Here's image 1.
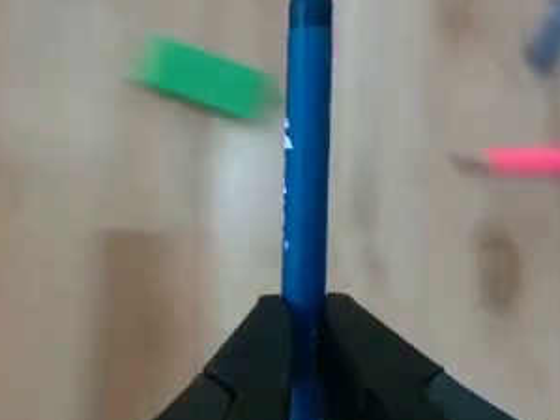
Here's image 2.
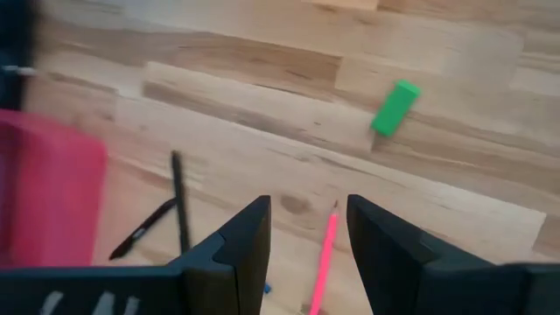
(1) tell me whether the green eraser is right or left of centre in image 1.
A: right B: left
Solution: B
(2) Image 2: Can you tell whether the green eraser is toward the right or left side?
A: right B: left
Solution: A
